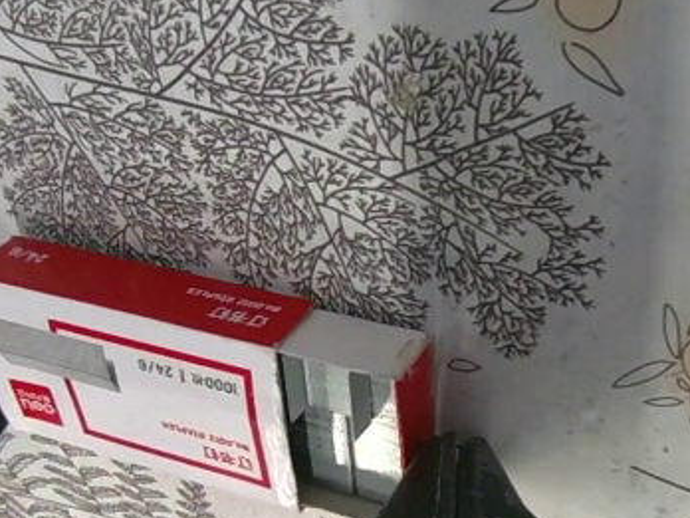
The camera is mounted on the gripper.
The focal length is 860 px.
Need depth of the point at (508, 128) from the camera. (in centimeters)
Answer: 11.7 cm
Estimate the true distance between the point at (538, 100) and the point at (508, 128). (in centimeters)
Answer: 0.6 cm
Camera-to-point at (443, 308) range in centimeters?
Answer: 13.6 cm
